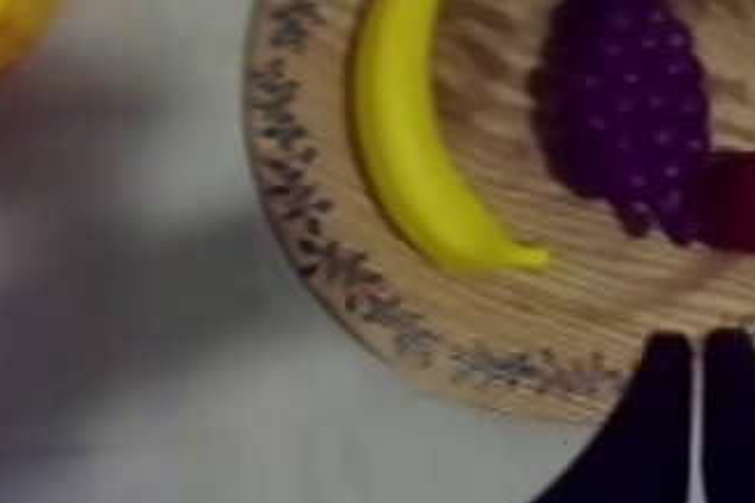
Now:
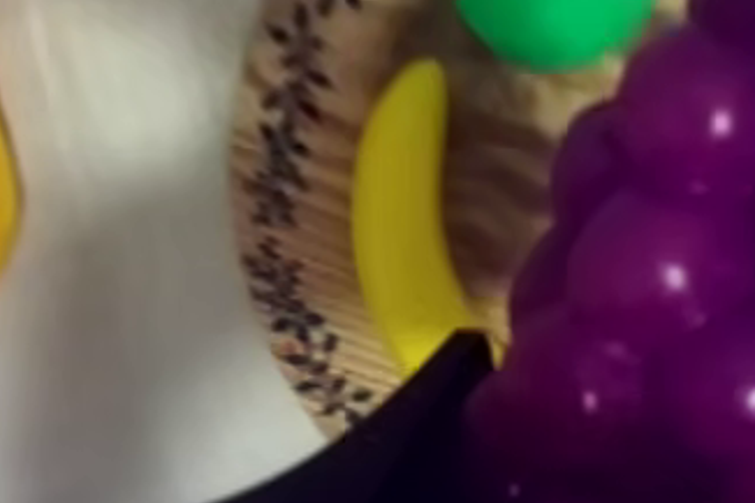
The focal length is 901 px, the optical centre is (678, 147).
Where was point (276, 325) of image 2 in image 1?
[265, 132]
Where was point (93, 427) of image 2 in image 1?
[67, 220]
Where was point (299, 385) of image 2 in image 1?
[278, 190]
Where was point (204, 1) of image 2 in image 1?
out of view
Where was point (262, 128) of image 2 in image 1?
out of view
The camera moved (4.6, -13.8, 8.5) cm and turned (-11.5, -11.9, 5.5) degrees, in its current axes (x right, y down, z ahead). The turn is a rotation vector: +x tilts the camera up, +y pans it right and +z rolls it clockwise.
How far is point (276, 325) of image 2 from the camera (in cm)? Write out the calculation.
In image 1: (265, 132)
Lens distortion: too large to triangulate
Estimated depth ≈ 31.2 cm
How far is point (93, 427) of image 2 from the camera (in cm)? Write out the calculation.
In image 1: (67, 220)
Lens distortion: too large to triangulate
Estimated depth ≈ 31.1 cm
